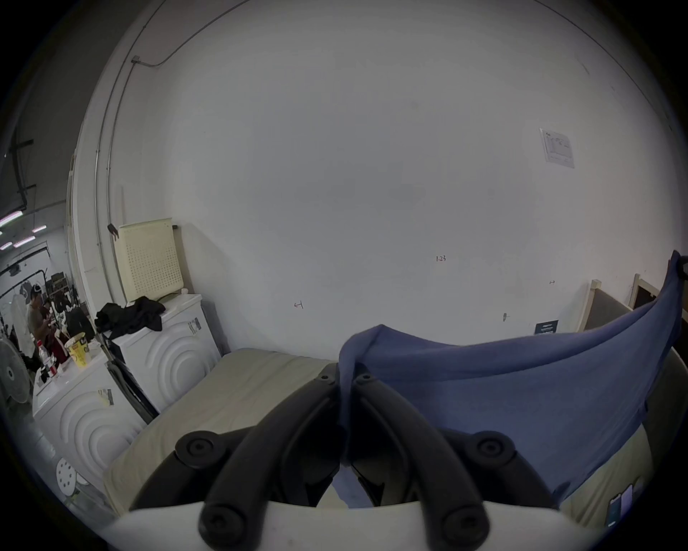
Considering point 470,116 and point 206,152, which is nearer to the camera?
point 470,116

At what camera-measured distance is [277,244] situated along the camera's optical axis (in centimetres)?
89.2

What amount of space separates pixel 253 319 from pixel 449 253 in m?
1.041

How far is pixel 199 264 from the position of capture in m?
1.066

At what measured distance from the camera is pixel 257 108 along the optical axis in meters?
0.708

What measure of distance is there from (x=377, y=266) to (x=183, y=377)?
1.138 meters

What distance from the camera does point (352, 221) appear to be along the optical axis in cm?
78.7

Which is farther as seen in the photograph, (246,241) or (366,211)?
(246,241)

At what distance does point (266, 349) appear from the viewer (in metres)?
1.116

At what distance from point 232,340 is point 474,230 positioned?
1.483 metres

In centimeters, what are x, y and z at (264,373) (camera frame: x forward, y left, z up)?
(83.8, 37.5, -45.7)

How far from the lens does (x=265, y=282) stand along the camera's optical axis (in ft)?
3.181

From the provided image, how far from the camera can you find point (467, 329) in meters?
0.799

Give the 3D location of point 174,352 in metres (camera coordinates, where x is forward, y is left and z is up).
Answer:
(0.747, 0.858, -0.382)

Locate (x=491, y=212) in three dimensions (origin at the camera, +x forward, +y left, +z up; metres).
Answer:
(0.640, -0.575, 0.249)

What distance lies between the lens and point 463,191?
0.648 meters

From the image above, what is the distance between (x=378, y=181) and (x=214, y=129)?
3.184 ft

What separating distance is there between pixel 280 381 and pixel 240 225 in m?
0.762

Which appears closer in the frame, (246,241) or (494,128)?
(494,128)

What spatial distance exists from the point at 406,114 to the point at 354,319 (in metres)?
0.898

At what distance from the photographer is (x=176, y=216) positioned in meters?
1.014
